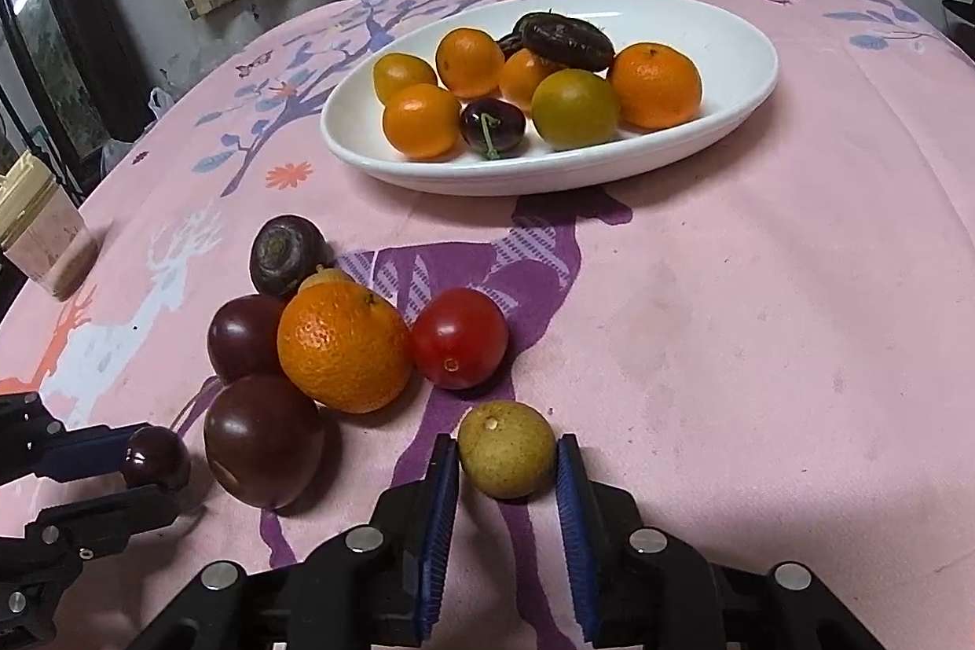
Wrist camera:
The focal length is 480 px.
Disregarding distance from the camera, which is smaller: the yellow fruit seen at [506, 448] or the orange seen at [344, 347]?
The yellow fruit.
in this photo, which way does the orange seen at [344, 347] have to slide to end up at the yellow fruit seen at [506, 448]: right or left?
Right.
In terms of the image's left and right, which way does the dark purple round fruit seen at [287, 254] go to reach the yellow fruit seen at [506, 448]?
Right.
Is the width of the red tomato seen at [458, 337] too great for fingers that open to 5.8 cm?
No.
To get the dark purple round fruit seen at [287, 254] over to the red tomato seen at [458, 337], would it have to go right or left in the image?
Right.
